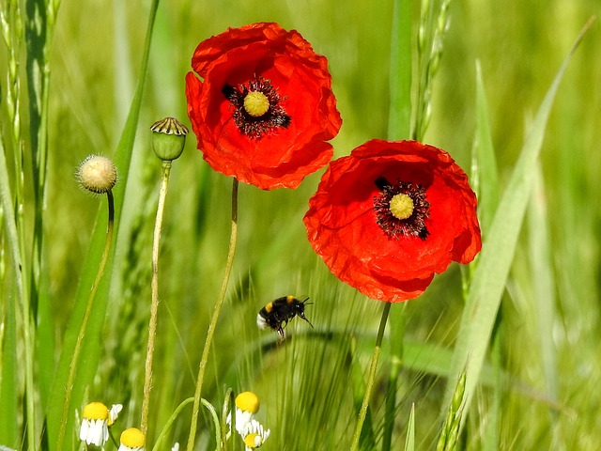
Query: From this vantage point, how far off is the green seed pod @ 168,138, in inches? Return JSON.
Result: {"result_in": 21.1}
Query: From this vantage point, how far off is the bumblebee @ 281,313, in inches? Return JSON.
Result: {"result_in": 24.1}
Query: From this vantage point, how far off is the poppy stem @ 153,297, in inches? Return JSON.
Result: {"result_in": 21.3}
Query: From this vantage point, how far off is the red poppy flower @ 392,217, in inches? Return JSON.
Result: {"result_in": 24.3}
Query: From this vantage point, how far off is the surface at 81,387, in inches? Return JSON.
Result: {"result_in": 24.2}
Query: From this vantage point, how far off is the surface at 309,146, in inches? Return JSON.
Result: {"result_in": 22.5}
